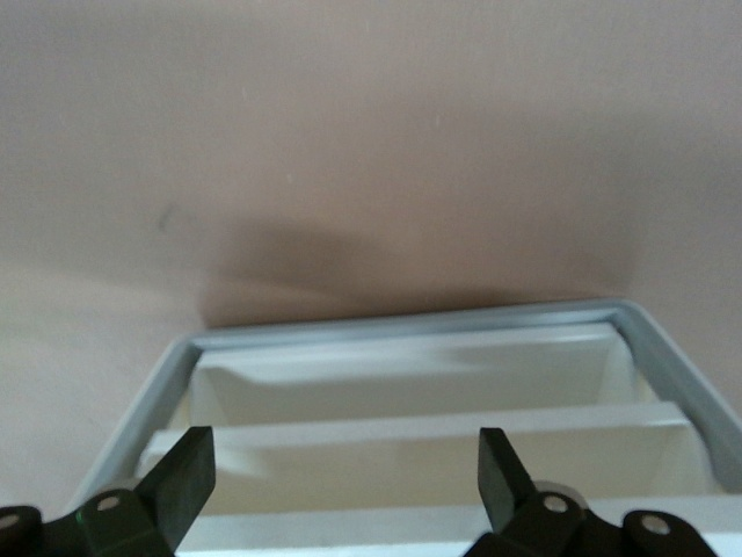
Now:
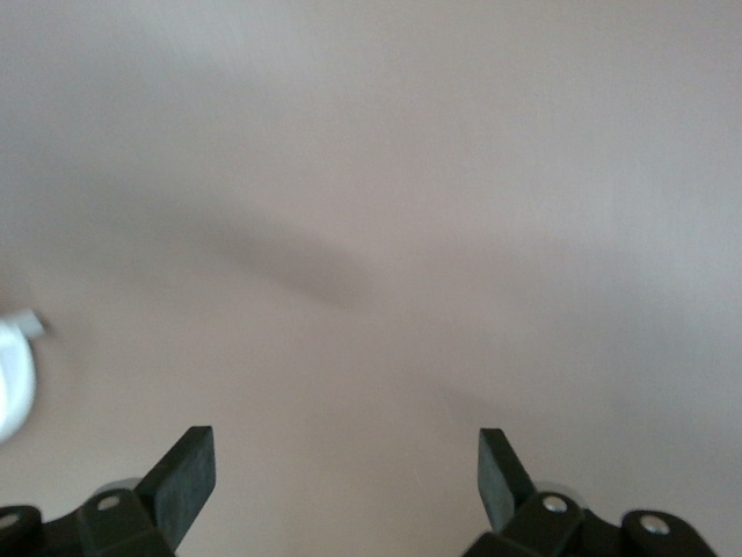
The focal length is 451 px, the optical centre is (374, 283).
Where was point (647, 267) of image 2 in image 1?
out of view
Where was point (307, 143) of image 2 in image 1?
out of view
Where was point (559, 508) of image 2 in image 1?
on the gripper
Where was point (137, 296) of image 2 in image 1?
out of view
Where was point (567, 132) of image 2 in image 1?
out of view
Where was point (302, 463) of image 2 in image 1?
[80, 28]
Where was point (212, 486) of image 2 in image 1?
on the gripper
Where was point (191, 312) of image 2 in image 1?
out of view
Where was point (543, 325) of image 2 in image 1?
out of view
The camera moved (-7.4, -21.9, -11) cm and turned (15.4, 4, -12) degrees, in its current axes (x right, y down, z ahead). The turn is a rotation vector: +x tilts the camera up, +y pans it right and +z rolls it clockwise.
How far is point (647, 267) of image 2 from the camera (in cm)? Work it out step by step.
In image 1: out of view, so can't triangulate
Depth by eye ≈ 27.3 cm
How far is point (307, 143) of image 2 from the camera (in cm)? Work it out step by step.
In image 1: out of view, so can't triangulate
Depth by eye ≈ 26.6 cm
